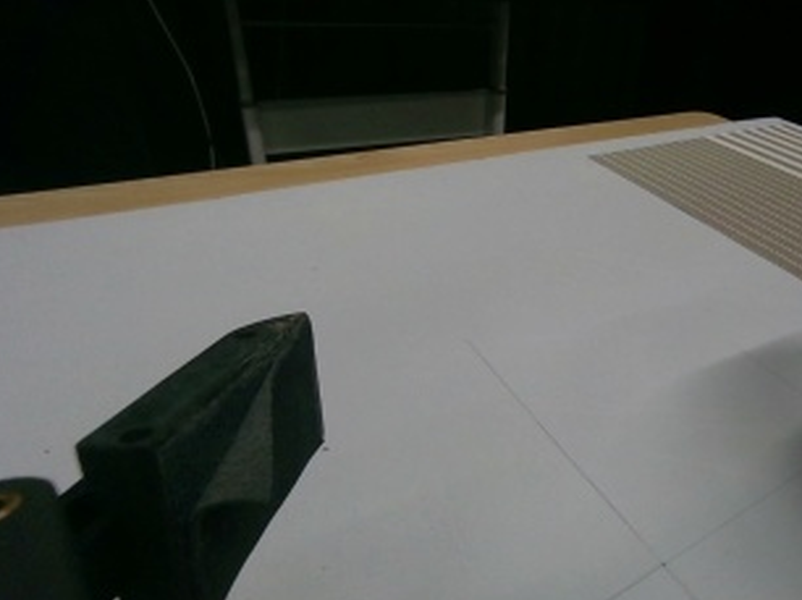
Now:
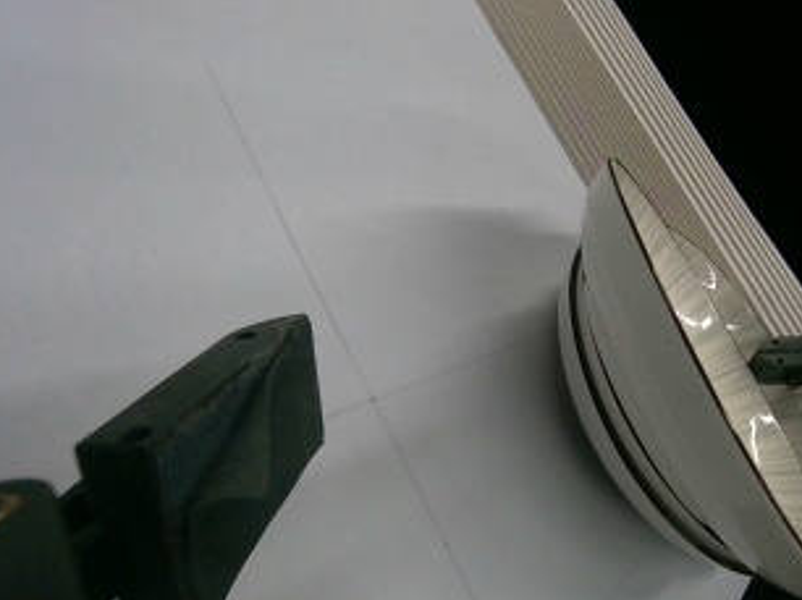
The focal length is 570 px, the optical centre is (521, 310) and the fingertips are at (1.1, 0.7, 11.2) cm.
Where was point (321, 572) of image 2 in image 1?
out of view
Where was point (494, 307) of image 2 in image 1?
[763, 441]
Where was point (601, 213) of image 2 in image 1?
out of view
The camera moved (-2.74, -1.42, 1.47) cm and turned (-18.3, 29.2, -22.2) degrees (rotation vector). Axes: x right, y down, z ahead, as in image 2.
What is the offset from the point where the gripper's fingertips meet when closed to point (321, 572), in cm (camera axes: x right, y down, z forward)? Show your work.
In image 1: out of view, so can't triangulate
Depth: about 14.7 cm
Right of the camera = (x - centre x) * depth / focal length = (321 - 521) * 14.7 / 570 = -5.2 cm
Down from the camera = (y - centre y) * depth / focal length = (572 - 310) * 14.7 / 570 = 6.8 cm
Offset = (right, down, depth) - fingertips = (-5.2, 6.8, 14.7) - (1.1, 0.7, 11.2) = (-6.3, 6.1, 3.5) cm
Between the fingers? no
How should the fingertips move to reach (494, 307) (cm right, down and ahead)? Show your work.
In image 1: (763, 441)
Lens distortion: small
Without the rotation = (763, 441) rotated by (18.3, -29.2, 22.2) degrees = (434, 275)
Disparity in x = 434 - 494 = -60 px
Pixels from centre = 434 - 521 = -87 px
Depth = (focal length * move right - pixels from centre * move ahead) / disparity = (570 * (-2.74) - (-87) * 1.47) / (-60) = (-1561.8 - (-127.89)) / (-60) = -1433.91 / (-60) = 23.9 cm
Right of the camera = (x - centre x) * depth / focal length = (494 - 521) * 23.9 / 570 = -1.1 cm
Down from the camera = (y - centre y) * depth / focal length = (307 - 310) * 23.9 / 570 = -0.1 cm
Offset = (right, down, depth) - fingertips = (-1.1, -0.1, 23.9) - (1.1, 0.7, 11.2) = (-2.2, -0.8, 12.7) cm
Between the fingers? no
